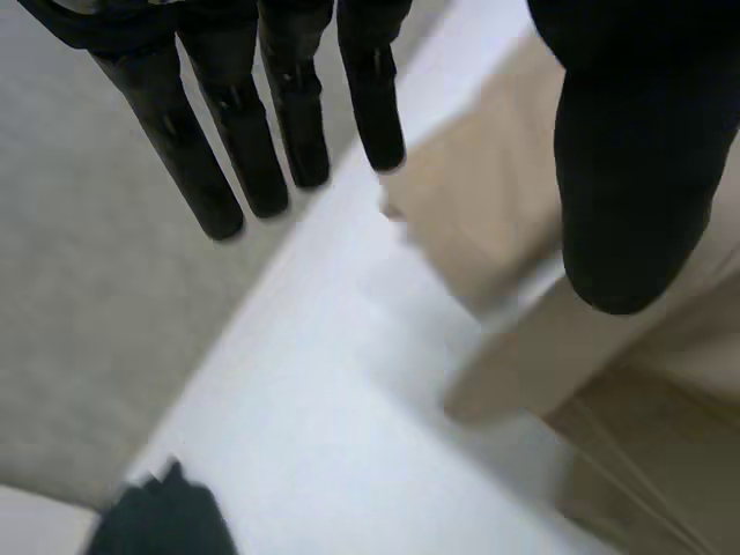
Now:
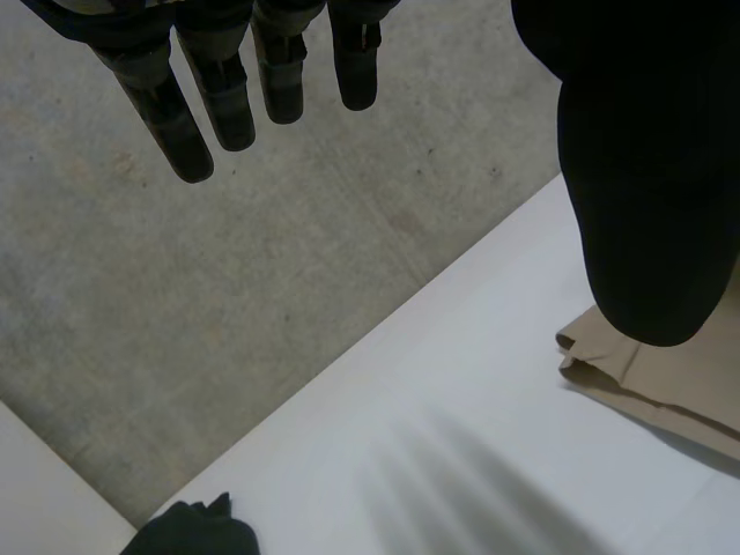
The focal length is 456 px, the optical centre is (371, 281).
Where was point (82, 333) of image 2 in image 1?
out of view
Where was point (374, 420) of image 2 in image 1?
[315, 368]
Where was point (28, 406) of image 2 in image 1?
out of view
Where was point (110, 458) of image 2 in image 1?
[64, 475]
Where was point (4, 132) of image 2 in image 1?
out of view
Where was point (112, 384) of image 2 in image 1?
[35, 405]
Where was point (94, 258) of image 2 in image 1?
out of view
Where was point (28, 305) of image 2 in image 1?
out of view
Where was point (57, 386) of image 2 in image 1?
out of view
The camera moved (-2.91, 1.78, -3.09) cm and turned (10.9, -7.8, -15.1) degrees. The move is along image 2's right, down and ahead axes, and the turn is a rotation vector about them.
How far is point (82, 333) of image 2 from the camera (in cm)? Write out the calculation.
In image 1: out of view, so can't triangulate
Estimated depth ≈ 62.2 cm
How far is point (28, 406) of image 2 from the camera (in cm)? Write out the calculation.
In image 1: out of view, so can't triangulate
Estimated depth ≈ 61.2 cm
